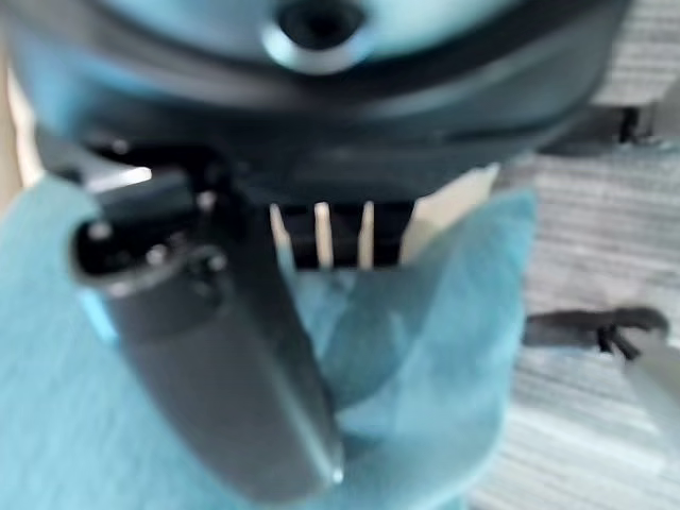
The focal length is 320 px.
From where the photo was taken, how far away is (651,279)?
49.5cm

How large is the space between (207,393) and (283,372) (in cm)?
1.8

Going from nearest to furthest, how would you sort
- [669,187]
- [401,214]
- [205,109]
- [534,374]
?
[205,109] → [401,214] → [669,187] → [534,374]

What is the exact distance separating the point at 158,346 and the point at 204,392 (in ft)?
0.053

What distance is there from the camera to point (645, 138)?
0.451 metres

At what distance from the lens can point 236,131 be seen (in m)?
0.050

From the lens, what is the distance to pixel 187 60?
0.041 m

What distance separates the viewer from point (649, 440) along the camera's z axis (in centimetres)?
55.1

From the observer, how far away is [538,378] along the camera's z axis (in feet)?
2.006

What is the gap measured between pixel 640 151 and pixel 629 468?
0.560 meters

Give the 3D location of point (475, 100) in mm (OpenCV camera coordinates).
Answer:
(20, -25, 48)

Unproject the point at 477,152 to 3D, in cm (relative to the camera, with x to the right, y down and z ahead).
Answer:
(2.5, -2.1, 5.8)

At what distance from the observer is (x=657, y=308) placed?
500 mm

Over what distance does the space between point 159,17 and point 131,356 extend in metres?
0.057

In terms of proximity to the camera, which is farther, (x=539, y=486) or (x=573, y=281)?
(x=539, y=486)

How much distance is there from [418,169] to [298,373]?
6.0 centimetres

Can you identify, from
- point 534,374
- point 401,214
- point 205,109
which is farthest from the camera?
point 534,374

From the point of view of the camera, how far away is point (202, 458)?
0.085 metres

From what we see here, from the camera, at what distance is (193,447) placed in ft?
0.268

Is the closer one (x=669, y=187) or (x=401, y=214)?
(x=401, y=214)

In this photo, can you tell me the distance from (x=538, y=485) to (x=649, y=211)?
1.914ft

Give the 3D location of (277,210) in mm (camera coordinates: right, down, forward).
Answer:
(-22, -19, 114)

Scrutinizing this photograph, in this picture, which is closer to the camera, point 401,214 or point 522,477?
point 401,214
